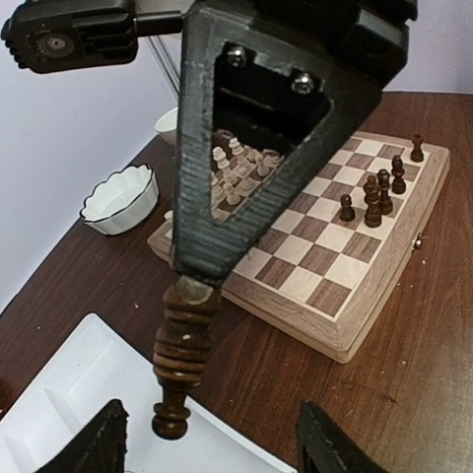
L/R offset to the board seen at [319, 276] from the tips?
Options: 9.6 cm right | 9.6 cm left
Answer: 9.6 cm right
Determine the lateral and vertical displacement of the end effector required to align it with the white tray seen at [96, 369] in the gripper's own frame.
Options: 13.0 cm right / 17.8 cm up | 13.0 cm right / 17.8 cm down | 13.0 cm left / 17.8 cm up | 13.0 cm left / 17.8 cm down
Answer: 13.0 cm left / 17.8 cm down
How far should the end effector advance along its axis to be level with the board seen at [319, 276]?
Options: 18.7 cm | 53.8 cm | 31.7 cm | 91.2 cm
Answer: 18.7 cm
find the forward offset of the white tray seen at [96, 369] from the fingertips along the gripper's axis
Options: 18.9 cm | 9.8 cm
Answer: 18.9 cm
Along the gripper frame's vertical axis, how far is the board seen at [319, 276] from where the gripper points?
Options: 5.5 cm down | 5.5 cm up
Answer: 5.5 cm down
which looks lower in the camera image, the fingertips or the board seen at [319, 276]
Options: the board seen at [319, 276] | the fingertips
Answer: the fingertips
